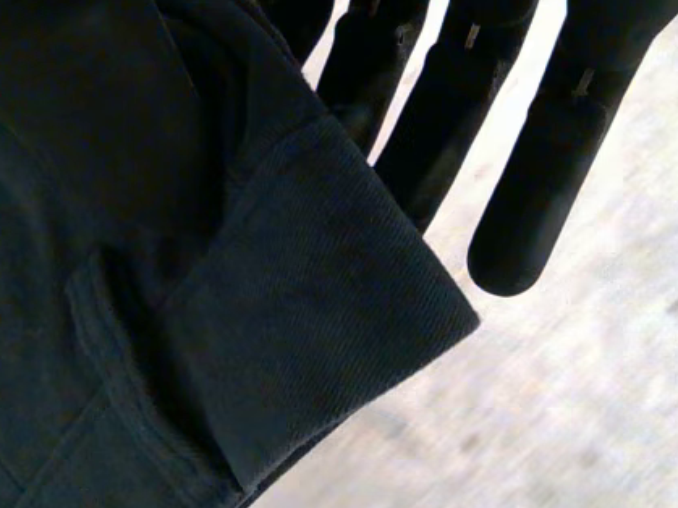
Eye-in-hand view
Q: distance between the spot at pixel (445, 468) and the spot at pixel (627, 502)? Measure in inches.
6.2 inches

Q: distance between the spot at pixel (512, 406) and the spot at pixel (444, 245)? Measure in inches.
6.3 inches

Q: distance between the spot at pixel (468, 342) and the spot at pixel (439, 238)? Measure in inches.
4.2 inches

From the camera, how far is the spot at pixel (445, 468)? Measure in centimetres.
51.6 centimetres

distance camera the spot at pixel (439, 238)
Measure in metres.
0.613 metres

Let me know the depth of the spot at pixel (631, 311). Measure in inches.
23.7 inches

